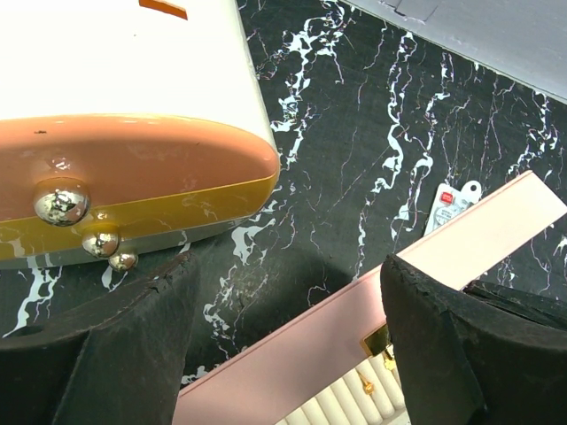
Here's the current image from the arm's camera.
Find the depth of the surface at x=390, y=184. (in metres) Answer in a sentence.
Measured from the camera, the surface at x=390, y=184 is 0.445 m away.
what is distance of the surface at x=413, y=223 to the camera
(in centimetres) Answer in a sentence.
The surface at x=413, y=223 appears at a camera distance of 43.8 cm.
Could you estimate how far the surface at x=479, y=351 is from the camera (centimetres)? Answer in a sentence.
The depth of the surface at x=479, y=351 is 7.0 cm.
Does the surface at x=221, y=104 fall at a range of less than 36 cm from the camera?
Yes.
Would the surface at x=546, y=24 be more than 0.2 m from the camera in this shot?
Yes.
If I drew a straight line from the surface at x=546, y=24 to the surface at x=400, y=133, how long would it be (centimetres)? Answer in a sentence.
The real-world distance between the surface at x=546, y=24 and the surface at x=400, y=133 is approximately 23.1 cm.
